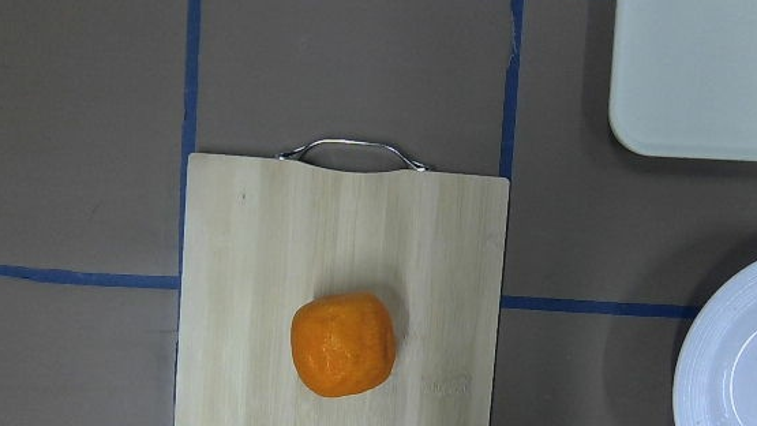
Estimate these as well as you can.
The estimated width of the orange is 69 mm.
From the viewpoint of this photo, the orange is 416 mm away.
